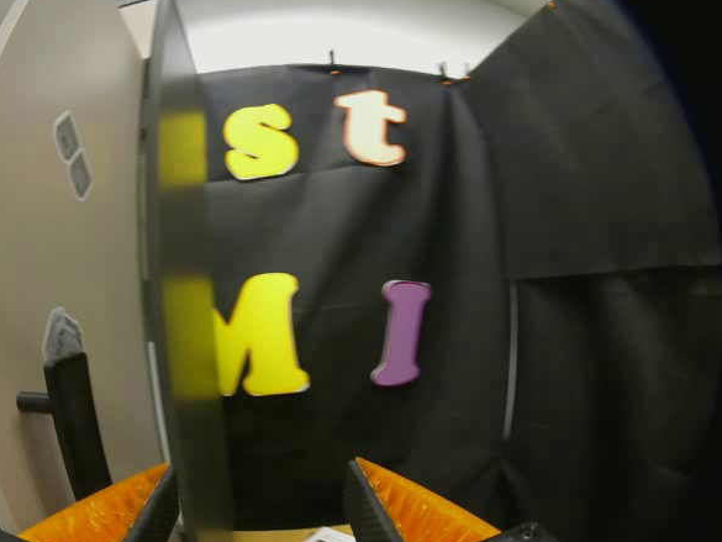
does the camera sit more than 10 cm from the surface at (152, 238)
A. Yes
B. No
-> A.
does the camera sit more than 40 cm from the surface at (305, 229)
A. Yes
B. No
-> A.
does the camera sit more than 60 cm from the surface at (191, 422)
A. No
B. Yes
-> A.
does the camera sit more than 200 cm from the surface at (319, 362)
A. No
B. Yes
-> A.
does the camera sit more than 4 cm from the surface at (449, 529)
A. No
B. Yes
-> B.
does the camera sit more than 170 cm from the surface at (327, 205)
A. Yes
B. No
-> B.
